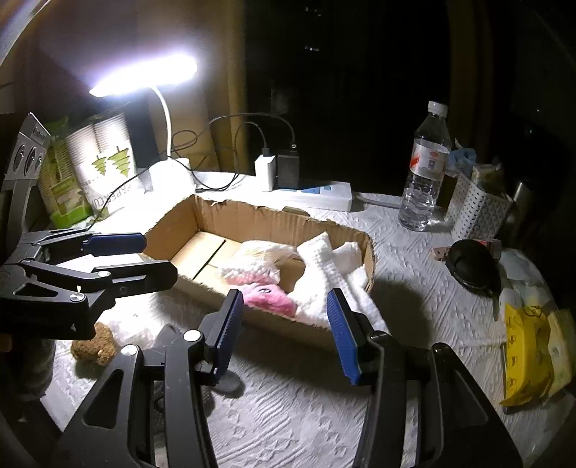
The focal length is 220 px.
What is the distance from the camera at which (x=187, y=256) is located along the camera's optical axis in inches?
11.79

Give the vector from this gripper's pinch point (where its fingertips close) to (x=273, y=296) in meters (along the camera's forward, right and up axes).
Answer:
(0.063, -0.012, -0.018)

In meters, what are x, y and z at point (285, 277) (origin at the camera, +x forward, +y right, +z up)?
(0.278, 0.001, -0.053)

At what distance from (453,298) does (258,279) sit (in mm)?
267

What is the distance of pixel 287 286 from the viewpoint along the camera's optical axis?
0.27 metres

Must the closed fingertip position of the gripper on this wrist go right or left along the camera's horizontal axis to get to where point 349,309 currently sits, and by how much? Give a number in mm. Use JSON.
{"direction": "right", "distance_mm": 29}

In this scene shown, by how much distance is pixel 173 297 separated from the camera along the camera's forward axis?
0.819ft

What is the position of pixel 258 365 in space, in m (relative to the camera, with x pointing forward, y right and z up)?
(0.192, -0.026, -0.130)

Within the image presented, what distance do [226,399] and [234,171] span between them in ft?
1.98

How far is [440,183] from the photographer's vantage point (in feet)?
0.95

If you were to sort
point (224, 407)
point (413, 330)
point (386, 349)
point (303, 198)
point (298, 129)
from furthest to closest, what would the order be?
point (298, 129) → point (303, 198) → point (413, 330) → point (224, 407) → point (386, 349)

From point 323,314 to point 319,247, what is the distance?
0.07 m

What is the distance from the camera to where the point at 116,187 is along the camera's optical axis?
0.36 meters

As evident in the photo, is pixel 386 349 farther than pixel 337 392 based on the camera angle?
No

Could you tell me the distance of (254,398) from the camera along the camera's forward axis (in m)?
0.17

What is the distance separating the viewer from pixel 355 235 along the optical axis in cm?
24.8

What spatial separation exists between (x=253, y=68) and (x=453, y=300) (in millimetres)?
665

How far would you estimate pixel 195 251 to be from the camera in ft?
1.01

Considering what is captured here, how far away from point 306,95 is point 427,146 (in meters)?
0.38

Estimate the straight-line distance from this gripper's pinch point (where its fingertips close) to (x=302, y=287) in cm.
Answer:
7.6

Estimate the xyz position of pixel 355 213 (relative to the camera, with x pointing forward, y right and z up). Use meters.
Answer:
(0.390, 0.129, 0.040)

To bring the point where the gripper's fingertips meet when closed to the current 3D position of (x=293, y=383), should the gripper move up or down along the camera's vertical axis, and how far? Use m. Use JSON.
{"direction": "down", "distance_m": 0.105}

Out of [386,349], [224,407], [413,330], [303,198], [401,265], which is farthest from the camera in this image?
[303,198]

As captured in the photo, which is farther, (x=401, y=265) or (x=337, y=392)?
(x=401, y=265)

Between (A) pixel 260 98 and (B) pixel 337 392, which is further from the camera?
(A) pixel 260 98

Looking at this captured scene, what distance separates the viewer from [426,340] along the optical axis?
0.20 m

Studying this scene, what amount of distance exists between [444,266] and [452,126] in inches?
26.39
